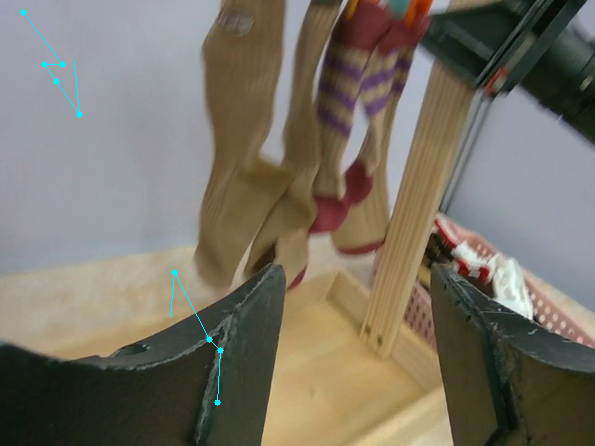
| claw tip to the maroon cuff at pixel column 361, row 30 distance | 21.3cm. |
